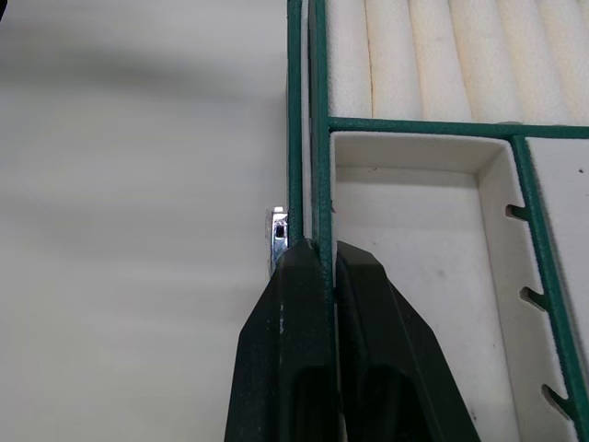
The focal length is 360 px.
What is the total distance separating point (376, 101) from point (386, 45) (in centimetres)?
2.3

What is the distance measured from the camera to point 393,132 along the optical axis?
0.11 m

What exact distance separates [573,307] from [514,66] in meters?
0.08

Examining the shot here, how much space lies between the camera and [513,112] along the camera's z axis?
116 mm

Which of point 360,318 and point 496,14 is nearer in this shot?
point 360,318

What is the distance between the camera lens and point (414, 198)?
12.0 cm

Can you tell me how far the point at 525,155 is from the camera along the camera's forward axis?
0.352 ft

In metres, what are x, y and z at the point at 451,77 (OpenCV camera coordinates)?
(0.053, -0.048, 0.122)

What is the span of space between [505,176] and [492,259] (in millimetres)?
26

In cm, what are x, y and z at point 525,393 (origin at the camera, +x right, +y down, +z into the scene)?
(6.1, 4.7, 9.5)

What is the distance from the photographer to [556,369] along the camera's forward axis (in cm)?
8.7

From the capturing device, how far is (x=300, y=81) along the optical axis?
115 mm

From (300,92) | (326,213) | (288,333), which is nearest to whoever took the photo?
(288,333)

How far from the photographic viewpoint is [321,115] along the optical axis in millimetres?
105

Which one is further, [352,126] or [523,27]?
[523,27]

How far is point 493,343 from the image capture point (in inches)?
4.12

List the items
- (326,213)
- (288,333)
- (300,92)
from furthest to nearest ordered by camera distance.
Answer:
(300,92) → (326,213) → (288,333)

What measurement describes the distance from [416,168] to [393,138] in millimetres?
21

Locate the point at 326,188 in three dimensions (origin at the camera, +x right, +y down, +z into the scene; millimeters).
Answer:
(8, -8, 96)

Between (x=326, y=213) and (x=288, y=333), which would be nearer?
(x=288, y=333)

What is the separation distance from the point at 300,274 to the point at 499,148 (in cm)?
8.1

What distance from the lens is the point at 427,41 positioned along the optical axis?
0.13 metres

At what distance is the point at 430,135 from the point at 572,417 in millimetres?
79
